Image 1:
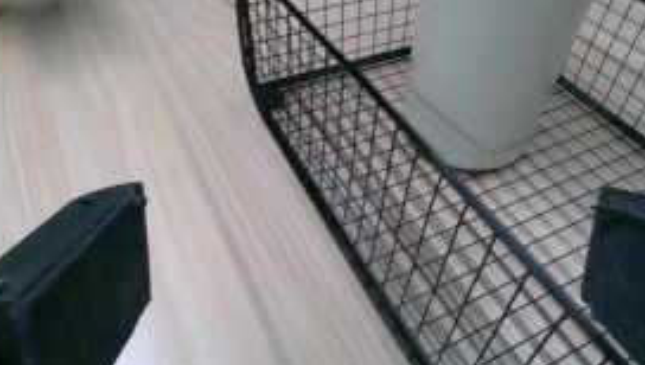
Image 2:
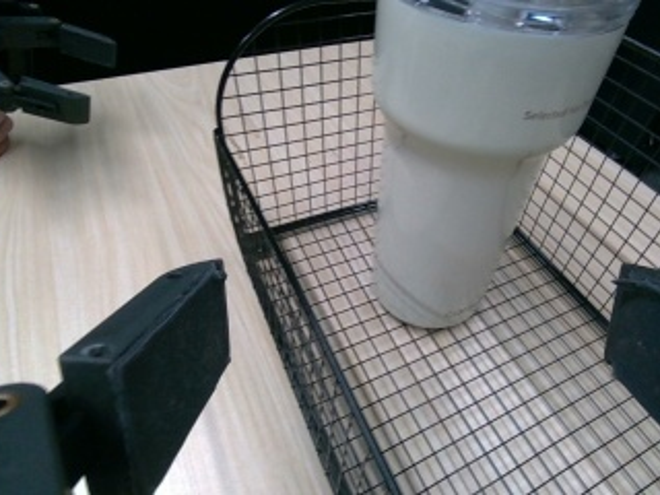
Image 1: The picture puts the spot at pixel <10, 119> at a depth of 32.5 cm.
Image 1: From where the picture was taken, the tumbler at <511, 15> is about 22.3 cm away.
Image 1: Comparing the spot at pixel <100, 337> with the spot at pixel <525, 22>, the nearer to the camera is the spot at pixel <100, 337>.
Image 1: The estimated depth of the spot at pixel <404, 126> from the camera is 17.1 cm.
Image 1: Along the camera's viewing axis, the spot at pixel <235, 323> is 23.5 cm out.
